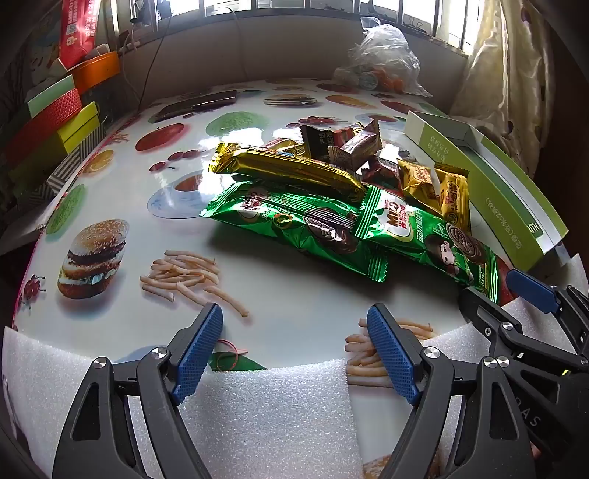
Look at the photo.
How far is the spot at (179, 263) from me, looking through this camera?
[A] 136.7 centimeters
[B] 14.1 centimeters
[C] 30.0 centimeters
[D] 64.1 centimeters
B
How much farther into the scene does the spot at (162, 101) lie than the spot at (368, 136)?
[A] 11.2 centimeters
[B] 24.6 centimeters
B
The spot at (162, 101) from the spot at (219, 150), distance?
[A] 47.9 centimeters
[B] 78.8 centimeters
A
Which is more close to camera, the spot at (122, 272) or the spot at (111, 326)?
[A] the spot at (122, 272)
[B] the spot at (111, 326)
B
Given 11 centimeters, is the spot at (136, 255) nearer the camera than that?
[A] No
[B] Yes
A
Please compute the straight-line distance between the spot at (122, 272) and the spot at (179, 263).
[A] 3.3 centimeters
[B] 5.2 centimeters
B
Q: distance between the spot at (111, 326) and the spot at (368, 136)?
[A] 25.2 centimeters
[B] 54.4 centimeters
A
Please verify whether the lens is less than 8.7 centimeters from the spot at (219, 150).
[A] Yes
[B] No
B
